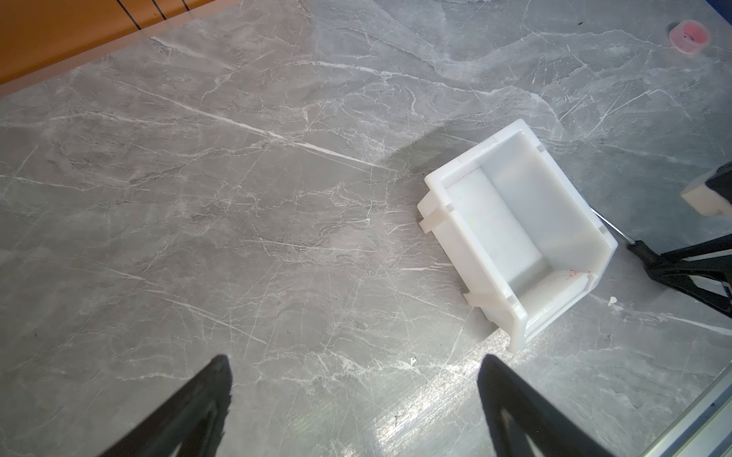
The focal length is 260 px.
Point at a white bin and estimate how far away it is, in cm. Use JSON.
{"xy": [517, 229], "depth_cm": 31.4}
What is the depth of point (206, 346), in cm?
26.9
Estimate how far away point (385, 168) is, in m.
0.324
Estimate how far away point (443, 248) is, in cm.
29.8
